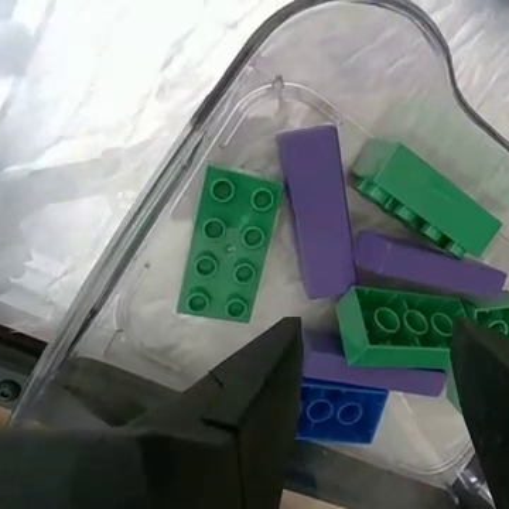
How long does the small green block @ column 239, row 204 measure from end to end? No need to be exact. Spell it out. sixty-two millimetres
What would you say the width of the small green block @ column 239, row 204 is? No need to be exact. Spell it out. thirty-one millimetres
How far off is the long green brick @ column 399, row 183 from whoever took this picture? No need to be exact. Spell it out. one hundred eighty-six millimetres
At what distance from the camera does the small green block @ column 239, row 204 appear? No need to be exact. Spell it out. one hundred eighty-seven millimetres
